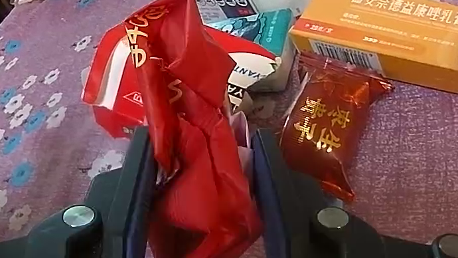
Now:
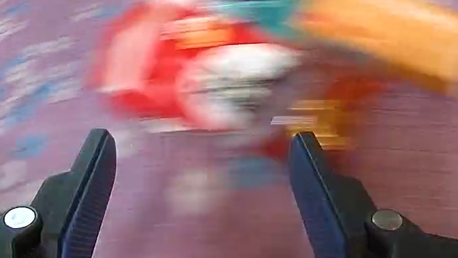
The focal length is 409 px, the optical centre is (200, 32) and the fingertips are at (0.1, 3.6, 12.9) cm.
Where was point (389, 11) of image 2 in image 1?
[389, 11]
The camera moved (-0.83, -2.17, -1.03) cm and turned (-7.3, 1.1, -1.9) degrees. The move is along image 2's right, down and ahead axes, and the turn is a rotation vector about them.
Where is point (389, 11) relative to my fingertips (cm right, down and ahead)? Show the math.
In image 1: (389, 11)
Lens distortion: large, but it has little effect on this depth
Corrected for the turn = (389, 11) rotated by (7.3, -1.1, 1.9) degrees = (384, -35)
Parallax in y = -35 − 11 = -46 px
Pixels from centre = -35 − 32 = -67 px
Depth = (focal length × move down − pixels from centre × move ahead) ÷ parallax = (409 × (-2.17) − (-67) × (-1.03)) ÷ (-46) = (-887.53 − 69.01) ÷ (-46) = -956.54 ÷ (-46) = 20.8 cm
Right of the camera ≈ 10.4 cm
Down from the camera ≈ -1.2 cm
Offset = (right, down, depth) − fingertips = (10.4, -1.2, 20.8) − (0.1, 3.6, 12.9) = (10.3, -4.8, 7.9) cm
If I closed now, would that point be between the fingertips? no
